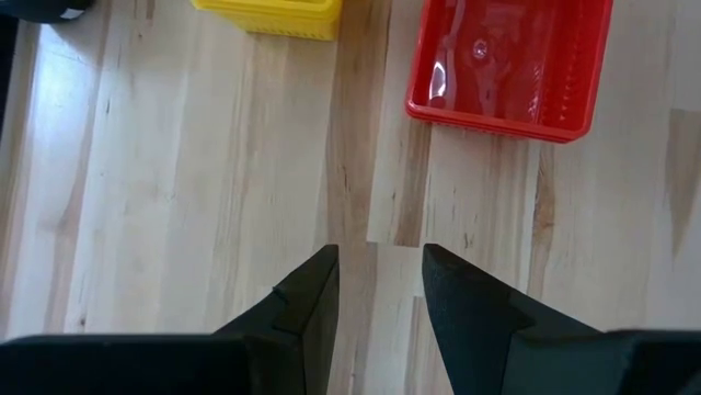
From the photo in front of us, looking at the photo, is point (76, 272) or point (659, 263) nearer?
point (659, 263)

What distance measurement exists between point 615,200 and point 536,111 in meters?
0.095

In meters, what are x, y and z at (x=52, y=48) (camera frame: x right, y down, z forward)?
(-0.295, -0.148, 0.344)

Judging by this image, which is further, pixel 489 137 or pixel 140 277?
pixel 140 277

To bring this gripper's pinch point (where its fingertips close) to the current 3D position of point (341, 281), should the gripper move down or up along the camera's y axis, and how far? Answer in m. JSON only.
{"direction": "down", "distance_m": 0.049}

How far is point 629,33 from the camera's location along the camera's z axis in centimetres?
28.7

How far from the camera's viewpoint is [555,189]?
11.28 inches

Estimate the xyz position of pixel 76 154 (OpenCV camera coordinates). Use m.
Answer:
(-0.264, -0.044, 0.334)

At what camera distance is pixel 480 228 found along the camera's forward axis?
291mm

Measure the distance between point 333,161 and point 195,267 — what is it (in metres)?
0.154

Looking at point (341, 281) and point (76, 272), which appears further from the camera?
point (76, 272)

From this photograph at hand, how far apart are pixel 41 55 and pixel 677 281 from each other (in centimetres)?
59.9

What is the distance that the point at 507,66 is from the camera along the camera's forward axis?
0.293m

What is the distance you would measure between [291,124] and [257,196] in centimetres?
7.0

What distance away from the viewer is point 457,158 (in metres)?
0.296

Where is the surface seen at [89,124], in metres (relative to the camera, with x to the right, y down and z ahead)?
(-0.252, -0.072, 0.334)

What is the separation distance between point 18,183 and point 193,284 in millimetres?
204

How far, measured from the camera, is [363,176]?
30.4cm

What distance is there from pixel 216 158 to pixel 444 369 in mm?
265

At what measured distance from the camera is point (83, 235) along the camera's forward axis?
32.7 centimetres

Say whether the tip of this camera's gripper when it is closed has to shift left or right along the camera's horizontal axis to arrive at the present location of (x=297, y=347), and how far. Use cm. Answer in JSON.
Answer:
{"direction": "left", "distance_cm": 1.9}

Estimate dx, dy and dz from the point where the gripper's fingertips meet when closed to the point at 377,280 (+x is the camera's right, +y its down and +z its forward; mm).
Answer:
(10, 47, 188)

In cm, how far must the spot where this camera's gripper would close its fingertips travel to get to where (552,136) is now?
17.8

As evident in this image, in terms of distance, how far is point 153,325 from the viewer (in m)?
0.314

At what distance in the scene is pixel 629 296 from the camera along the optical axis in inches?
10.85
